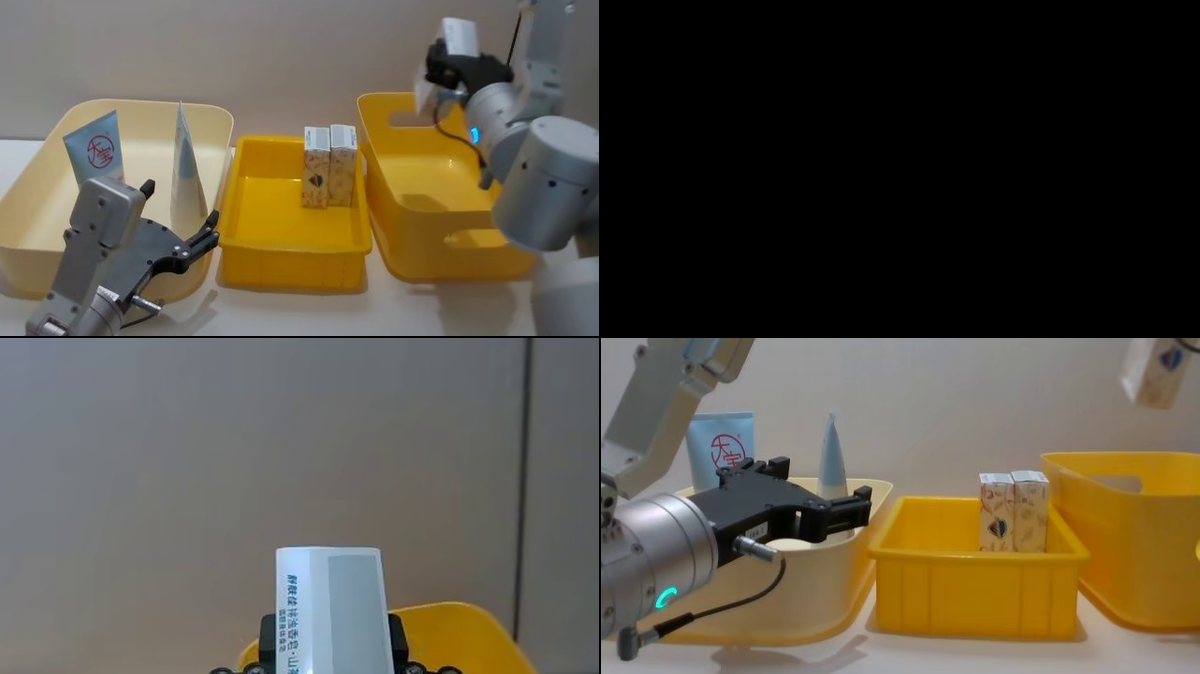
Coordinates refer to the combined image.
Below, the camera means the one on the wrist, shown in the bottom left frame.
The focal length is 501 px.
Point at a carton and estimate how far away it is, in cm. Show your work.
Pixel: (331, 635)
Opposite edges: (276, 642), (389, 642)
Span in the image = 389 - 276 = 113 px
Real span: about 3.4 cm
Depth = focal length * real span / span in the image = 501 * 3.4 / 113 = 15.1 cm
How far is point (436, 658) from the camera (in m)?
0.422
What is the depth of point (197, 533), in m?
0.393
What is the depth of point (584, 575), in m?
0.410
